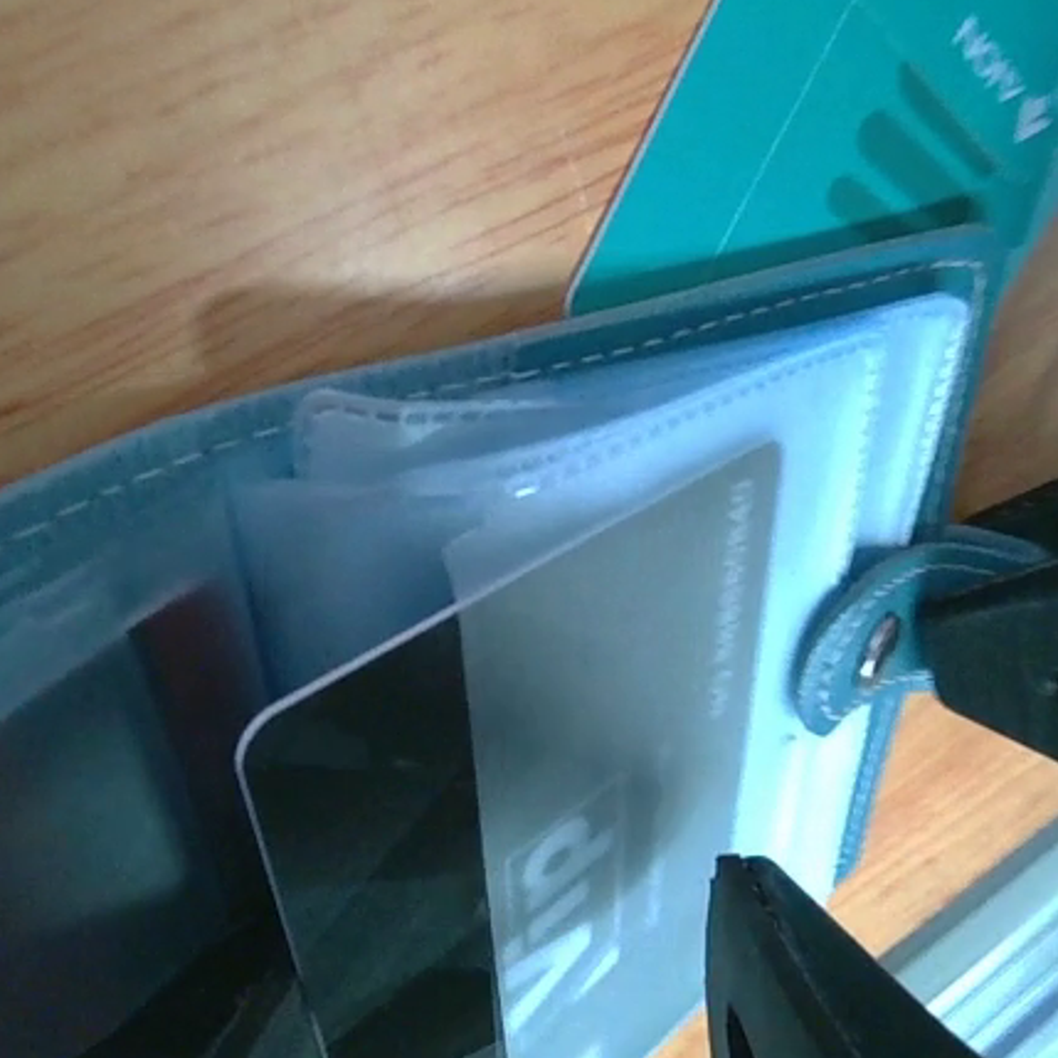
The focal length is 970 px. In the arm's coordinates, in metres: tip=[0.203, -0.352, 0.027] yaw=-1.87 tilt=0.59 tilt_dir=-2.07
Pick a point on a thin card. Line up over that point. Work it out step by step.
Thin card: at (494, 805)
Spot straight below the gripper: (538, 907)
Error right in the picture ≈ -0.006 m
Error up in the picture ≈ 0.020 m
Picture right, in the arm's axes = (cos(yaw), sin(yaw)) = (cos(-1.87), sin(-1.87)) = (-0.295, -0.956)
Picture up, in the arm's axes = (-sin(yaw), cos(yaw)) = (0.956, -0.295)
Move = error right × picture right + error up × picture up = -0.006 × (-0.295, -0.956) + 0.020 × (0.956, -0.295) = (0.021, 0.000) m
Goal = tip + move = (0.203, -0.352) + (0.021, 0.000) = (0.224, -0.352) m
Distance to move = √(0.021² + 0.000²) = 0.021 m
Lined up already (within 0.02 m)? 0.021 ≥ 0.02, so no
